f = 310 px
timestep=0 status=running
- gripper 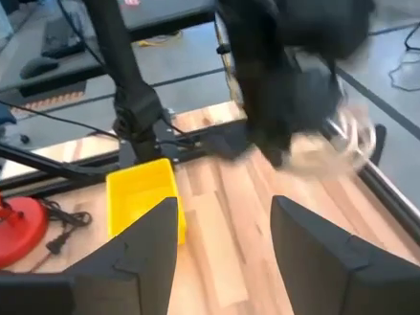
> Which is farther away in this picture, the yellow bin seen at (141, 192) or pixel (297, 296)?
the yellow bin seen at (141, 192)
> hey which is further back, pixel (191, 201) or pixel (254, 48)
pixel (191, 201)
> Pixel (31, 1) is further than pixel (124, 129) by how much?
~4534 millimeters
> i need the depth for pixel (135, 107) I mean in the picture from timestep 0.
~530 millimeters
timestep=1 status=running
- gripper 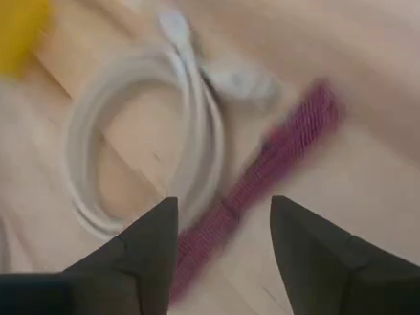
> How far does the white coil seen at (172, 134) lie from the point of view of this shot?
~216 millimeters
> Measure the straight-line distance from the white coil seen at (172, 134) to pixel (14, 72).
~216 millimeters
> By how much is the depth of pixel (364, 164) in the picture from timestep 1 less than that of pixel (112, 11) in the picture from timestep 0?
289 millimeters
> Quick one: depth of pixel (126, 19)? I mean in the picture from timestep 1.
~254 millimeters
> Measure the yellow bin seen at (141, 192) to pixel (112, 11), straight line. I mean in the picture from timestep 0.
~309 millimeters
